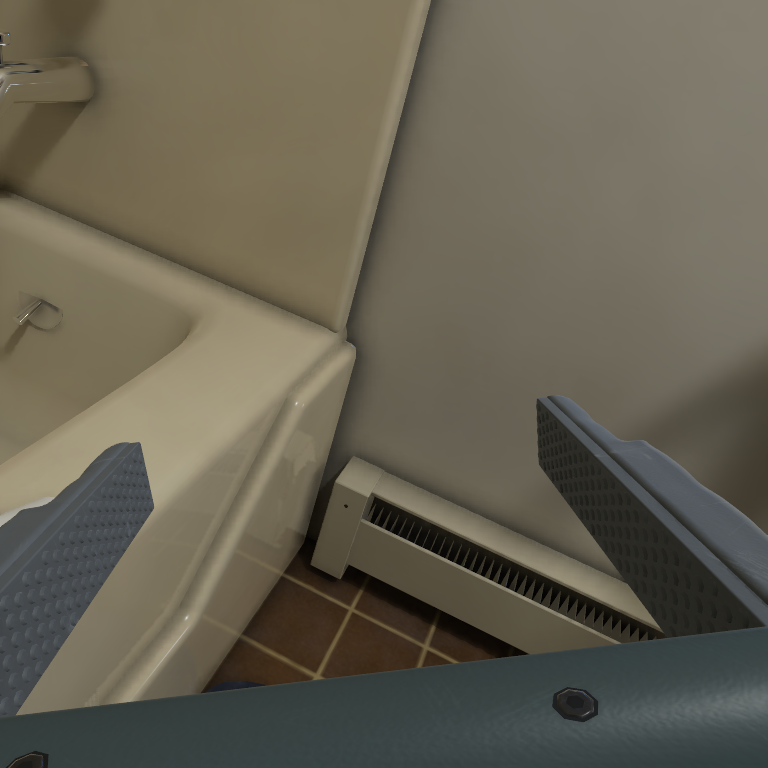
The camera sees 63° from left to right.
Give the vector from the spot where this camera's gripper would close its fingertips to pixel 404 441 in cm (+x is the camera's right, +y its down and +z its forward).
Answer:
(4.1, 5.4, 63.1)

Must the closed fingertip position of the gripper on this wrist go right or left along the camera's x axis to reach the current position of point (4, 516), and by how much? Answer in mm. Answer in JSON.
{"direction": "left", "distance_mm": 230}

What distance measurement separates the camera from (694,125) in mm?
565

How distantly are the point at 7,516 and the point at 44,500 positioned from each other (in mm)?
24

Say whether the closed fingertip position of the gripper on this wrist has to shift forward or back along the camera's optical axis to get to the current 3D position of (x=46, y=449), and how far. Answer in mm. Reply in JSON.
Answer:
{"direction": "forward", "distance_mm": 281}

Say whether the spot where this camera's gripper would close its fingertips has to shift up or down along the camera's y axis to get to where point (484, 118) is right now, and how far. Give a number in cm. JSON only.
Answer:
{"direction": "up", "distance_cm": 28.8}

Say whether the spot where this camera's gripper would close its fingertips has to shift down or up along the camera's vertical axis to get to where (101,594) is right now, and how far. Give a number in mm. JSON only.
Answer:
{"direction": "down", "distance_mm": 127}

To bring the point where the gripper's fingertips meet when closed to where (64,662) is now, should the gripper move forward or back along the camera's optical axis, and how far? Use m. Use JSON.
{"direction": "forward", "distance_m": 0.229}

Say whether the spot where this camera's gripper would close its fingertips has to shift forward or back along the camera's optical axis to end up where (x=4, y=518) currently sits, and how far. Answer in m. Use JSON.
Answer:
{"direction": "forward", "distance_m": 0.191}

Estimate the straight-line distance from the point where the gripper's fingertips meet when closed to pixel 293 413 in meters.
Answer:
0.46

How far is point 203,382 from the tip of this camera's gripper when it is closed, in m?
0.43

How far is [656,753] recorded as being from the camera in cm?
6.0

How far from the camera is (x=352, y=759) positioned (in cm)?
6.3

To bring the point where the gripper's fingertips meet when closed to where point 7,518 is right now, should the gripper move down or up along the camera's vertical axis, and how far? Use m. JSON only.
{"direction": "down", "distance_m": 0.063}

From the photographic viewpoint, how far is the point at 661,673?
0.228 ft

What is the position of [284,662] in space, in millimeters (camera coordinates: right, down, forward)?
(-129, 360, 807)

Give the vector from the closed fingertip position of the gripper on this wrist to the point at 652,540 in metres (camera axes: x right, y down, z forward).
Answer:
(0.067, 0.008, -0.082)

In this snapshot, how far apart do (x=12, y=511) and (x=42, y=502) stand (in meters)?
0.02

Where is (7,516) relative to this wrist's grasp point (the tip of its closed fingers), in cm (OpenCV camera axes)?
(-22.8, 6.2, 19.3)
